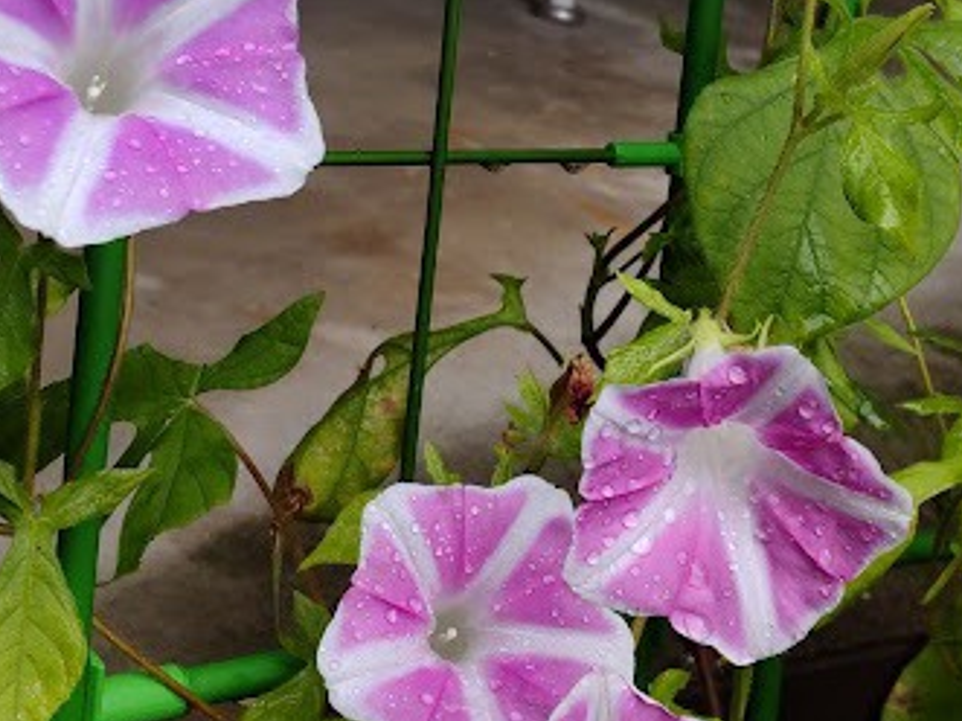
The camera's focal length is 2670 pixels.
1. So how far away from us is the vertical green pole at [454, 33] in this picture?
Options: 0.754m | 1.449m
0.754m
2. distance from camera to the green stem at [36, 391]?
Options: 0.482m | 0.338m | 0.687m
0.687m
3. How far is the green stem at [36, 391] to the horizontal green bar at [515, 155]?
Options: 0.089m | 0.323m | 0.169m | 0.047m
0.169m
4. What depth does the camera see the white and pink flower at [117, 47] at?
Options: 0.344m | 0.610m
0.610m
5. Depth to the horizontal green bar at [515, 155], please.
Options: 0.523m | 0.784m
0.784m
6. Between the spot at pixel [547, 623] and the spot at pixel [161, 77], which is at greater depth?
Options: the spot at pixel [161, 77] | the spot at pixel [547, 623]
the spot at pixel [547, 623]
7. I want to know how far the spot at pixel [786, 306] is from the camera.
Options: 0.708m | 0.355m
0.708m
